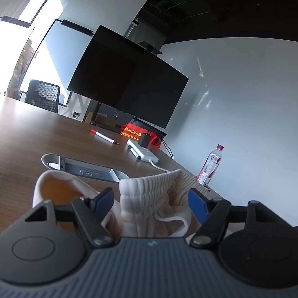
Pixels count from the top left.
The marker at [104, 137] — depth? Give it in centimetres. Write numbers in words.
=> eighty-four centimetres
The table at [15, 165] — depth? Give it in centimetres. Write numbers in words.
=> twenty-nine centimetres
Pixel [227, 95] — depth? Give it in centimetres. Write numbers in words.
=> two hundred nineteen centimetres
Pixel [204, 146] — depth? Give it in centimetres. Write numbers in words.
=> two hundred thirty-three centimetres
Pixel [50, 75] — depth? Give it in centimetres. Write numbers in words.
=> one hundred fifty-eight centimetres
Pixel [243, 40] — depth? Give it in centimetres. Write numbers in words.
=> two hundred centimetres
Pixel [149, 39] is how far from the camera? Give it in centimetres. Write numbers in words.
=> four hundred centimetres
Distance between pixel [173, 90] and the table at [15, 165] please
Give it in centimetres. Write numbers in words.
=> two hundred twenty-two centimetres
